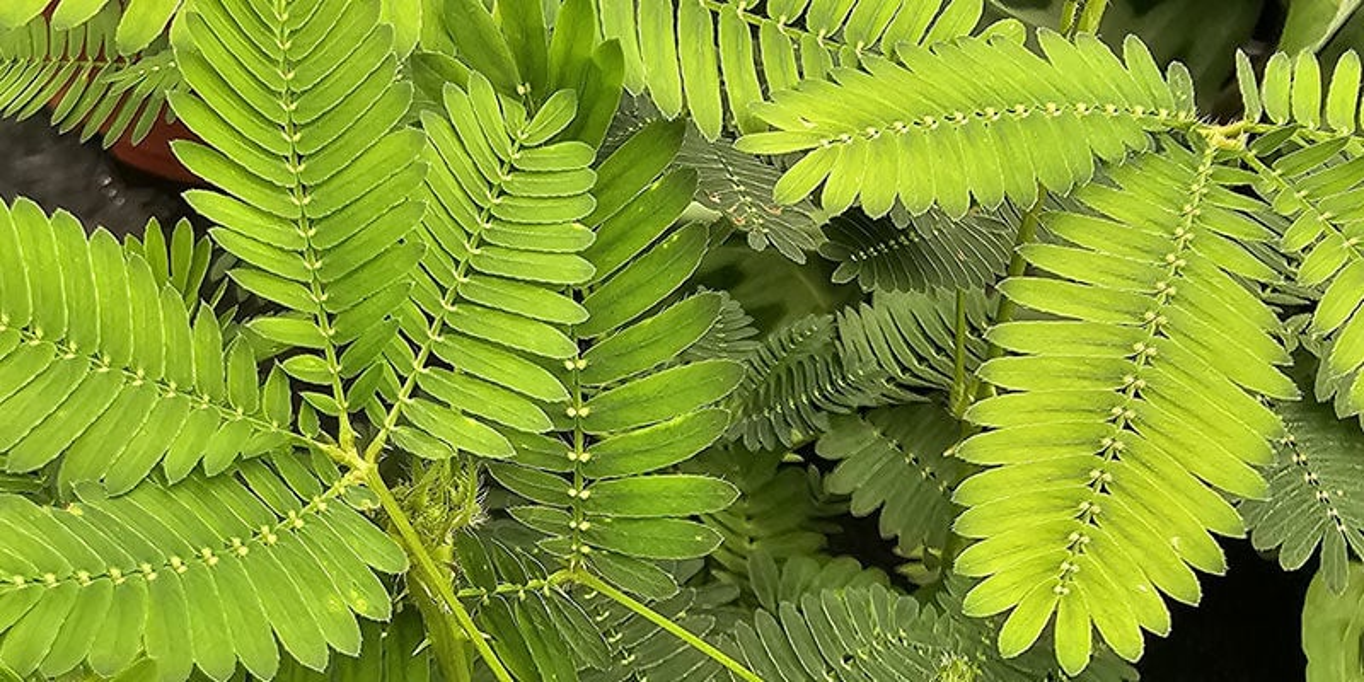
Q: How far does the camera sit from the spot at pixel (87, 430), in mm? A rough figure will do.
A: Around 138 millimeters.
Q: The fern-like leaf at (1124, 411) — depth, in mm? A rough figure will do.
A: Roughly 149 millimeters from the viewpoint.
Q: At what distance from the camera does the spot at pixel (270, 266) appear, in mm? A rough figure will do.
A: Looks like 143 millimeters.
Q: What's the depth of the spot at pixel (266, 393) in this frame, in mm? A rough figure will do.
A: It's about 144 millimeters away.
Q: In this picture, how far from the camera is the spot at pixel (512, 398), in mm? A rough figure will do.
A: I'd say 147 millimeters.
